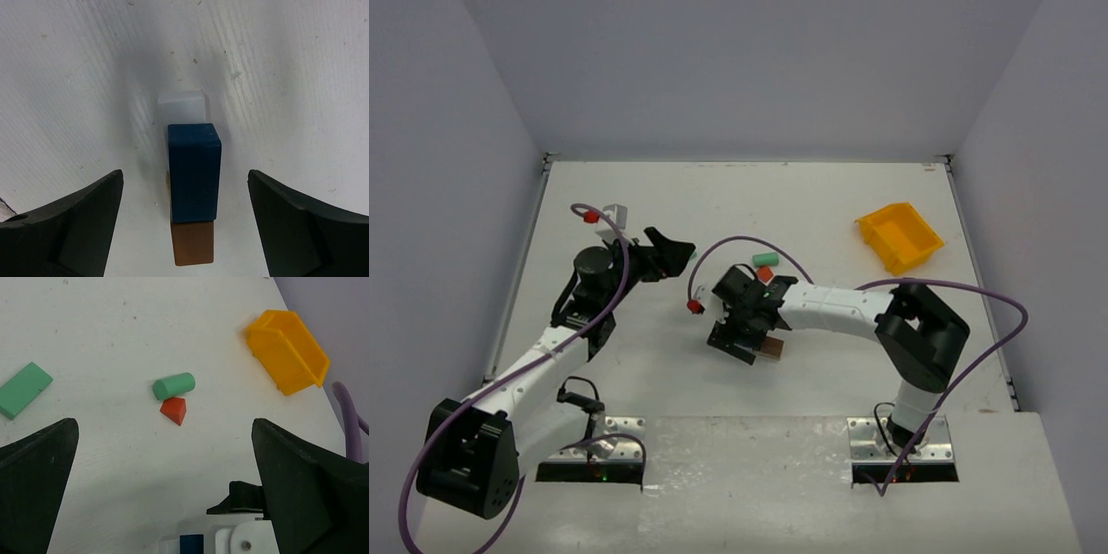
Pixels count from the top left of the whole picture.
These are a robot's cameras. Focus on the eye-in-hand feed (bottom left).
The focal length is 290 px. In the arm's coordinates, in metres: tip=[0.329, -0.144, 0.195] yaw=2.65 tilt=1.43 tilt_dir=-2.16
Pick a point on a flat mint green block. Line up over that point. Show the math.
Flat mint green block: at (21, 389)
Spot straight below the gripper: (56, 503)
Error right in the picture ≈ -0.062 m
Error up in the picture ≈ 0.099 m
Picture right, in the arm's axes = (cos(yaw), sin(yaw)) = (cos(2.65), sin(2.65)) = (-0.882, 0.472)
Picture up, in the arm's axes = (-sin(yaw), cos(yaw)) = (-0.472, -0.882)
Move = error right × picture right + error up × picture up = -0.062 × (-0.882, 0.472) + 0.099 × (-0.472, -0.882) = (0.008, -0.117) m
Goal = tip + move = (0.329, -0.144) + (0.008, -0.117) = (0.337, -0.261) m
Length of the move = √(0.008² + (-0.117)²) = 0.117 m
Lined up before moving (within 0.02 m)? 0.117 ≥ 0.02, so no
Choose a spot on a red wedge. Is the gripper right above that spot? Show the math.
Red wedge: at (175, 410)
Spot straight below the gripper: (56, 503)
Error right in the picture ≈ 0.130 m
Error up in the picture ≈ 0.135 m
Picture right, in the arm's axes = (cos(yaw), sin(yaw)) = (cos(2.65), sin(2.65)) = (-0.882, 0.472)
Picture up, in the arm's axes = (-sin(yaw), cos(yaw)) = (-0.472, -0.882)
Move = error right × picture right + error up × picture up = 0.130 × (-0.882, 0.472) + 0.135 × (-0.472, -0.882) = (-0.178, -0.058) m
Goal = tip + move = (0.329, -0.144) + (-0.178, -0.058) = (0.151, -0.202) m
Length of the move = √((-0.178)² + (-0.058)²) = 0.187 m
Lined up (within 0.02 m)? 0.187 ≥ 0.02, so no
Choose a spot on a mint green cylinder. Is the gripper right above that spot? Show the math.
Mint green cylinder: at (174, 385)
Spot straight below the gripper: (56, 503)
Error right in the picture ≈ 0.117 m
Error up in the picture ≈ 0.163 m
Picture right, in the arm's axes = (cos(yaw), sin(yaw)) = (cos(2.65), sin(2.65)) = (-0.882, 0.472)
Picture up, in the arm's axes = (-sin(yaw), cos(yaw)) = (-0.472, -0.882)
Move = error right × picture right + error up × picture up = 0.117 × (-0.882, 0.472) + 0.163 × (-0.472, -0.882) = (-0.180, -0.089) m
Goal = tip + move = (0.329, -0.144) + (-0.180, -0.089) = (0.149, -0.233) m
Length of the move = √((-0.180)² + (-0.089)²) = 0.201 m
Lined up (within 0.02 m)? 0.201 ≥ 0.02, so no
